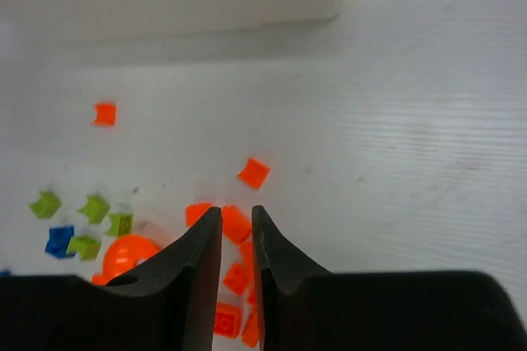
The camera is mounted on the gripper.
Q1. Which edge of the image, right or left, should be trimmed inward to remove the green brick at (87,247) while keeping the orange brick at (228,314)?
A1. left

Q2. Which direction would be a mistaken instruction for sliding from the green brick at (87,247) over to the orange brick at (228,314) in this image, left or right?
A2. left

